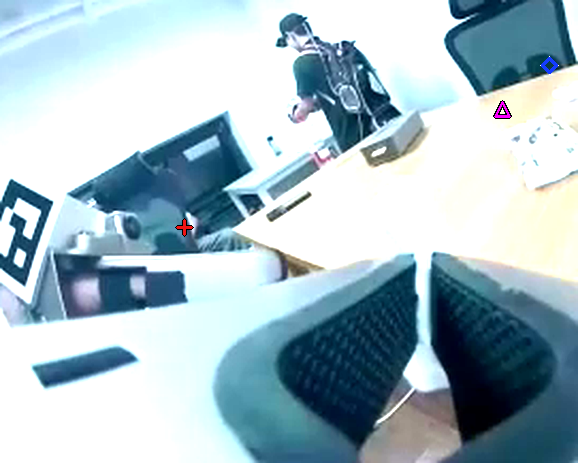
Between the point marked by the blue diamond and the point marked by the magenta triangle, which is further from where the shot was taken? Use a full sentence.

Measured from the camera, the farther of the point marked by the magenta triangle and the point marked by the blue diamond is the point marked by the blue diamond.

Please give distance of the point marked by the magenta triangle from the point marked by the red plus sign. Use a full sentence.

The real-world distance between the point marked by the magenta triangle and the point marked by the red plus sign is approximately 57.5 inches.

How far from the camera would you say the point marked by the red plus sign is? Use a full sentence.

Relative to the camera, the point marked by the red plus sign sits at a depth of 65.4 inches.

